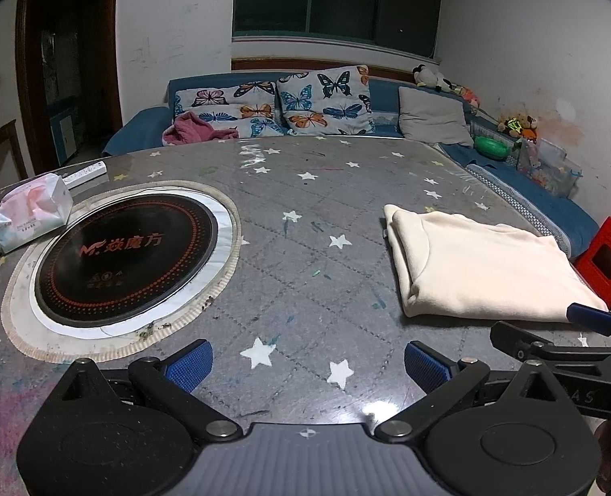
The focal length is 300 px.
Please report how much more distance separates the camera from the spot at pixel (461, 199) than from the spot at pixel (264, 403). Reply in plain English. -> Around 25.6 centimetres deeper.
How much distance lies between the spot at pixel (308, 124) and the spot at pixel (462, 51), point to point? Reply in plain English. -> Best guess: 183.9 centimetres.
The spot at pixel (308, 124) — depth? Reply in plain English. -> It's roughly 167.6 centimetres from the lens.
What's the depth to the spot at pixel (462, 51)? Reply in plain English. -> Roughly 203.8 centimetres from the viewpoint.
Depth reading at the spot at pixel (374, 269)? Reply in plain English. -> It's 27.7 centimetres away.
distance camera the spot at pixel (284, 234)
Reply in plain English. -> About 31.4 centimetres from the camera.
What's the depth of the spot at pixel (349, 149) in this frame? Reply in plain English. -> Approximately 54.9 centimetres.
